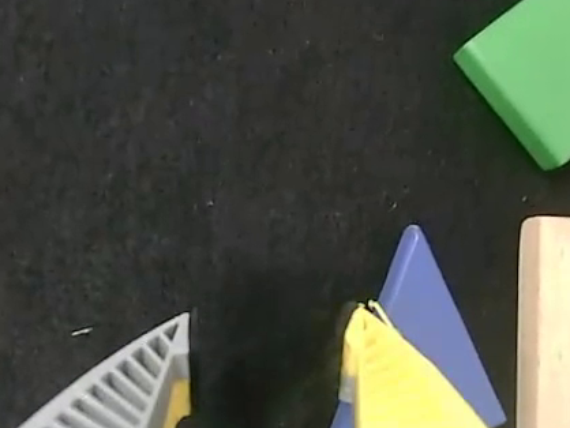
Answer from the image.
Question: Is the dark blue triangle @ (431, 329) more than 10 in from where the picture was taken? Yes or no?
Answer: No.

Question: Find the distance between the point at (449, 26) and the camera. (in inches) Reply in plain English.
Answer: Its depth is about 6.0 in.

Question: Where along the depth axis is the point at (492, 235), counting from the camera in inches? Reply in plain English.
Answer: 5.8 in, roughly.

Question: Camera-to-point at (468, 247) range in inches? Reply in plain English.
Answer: About 5.8 in from the camera.

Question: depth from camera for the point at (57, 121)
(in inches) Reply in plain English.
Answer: Looks like 5.5 in.

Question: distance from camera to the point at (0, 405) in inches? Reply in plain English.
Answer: That's 5.1 in.

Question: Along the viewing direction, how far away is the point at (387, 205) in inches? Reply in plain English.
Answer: 5.7 in, roughly.

